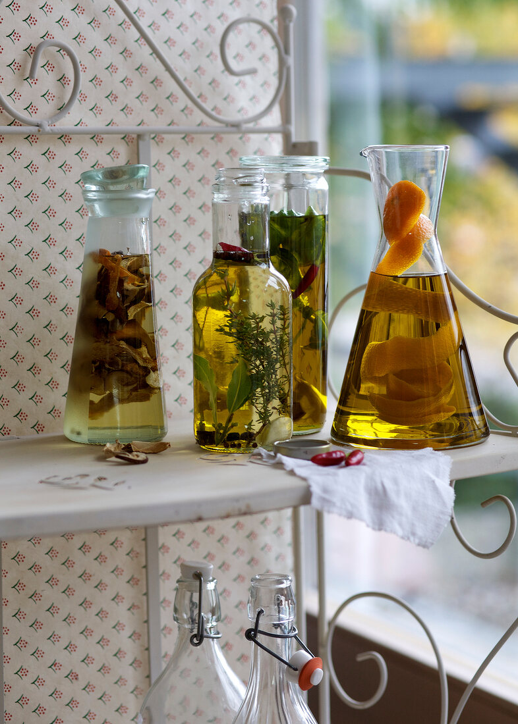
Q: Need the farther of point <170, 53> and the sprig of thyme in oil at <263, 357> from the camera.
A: point <170, 53>
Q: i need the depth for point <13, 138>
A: 41.6 inches
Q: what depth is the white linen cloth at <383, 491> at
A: 33.8 inches
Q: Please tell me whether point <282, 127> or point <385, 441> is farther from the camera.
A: point <282, 127>
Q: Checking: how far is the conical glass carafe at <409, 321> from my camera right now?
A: 37.3 inches
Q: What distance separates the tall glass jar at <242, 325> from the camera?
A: 36.9 inches
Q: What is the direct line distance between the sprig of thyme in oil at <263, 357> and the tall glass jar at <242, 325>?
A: 1.2 inches
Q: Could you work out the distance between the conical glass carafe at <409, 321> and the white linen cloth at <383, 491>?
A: 6.2 inches
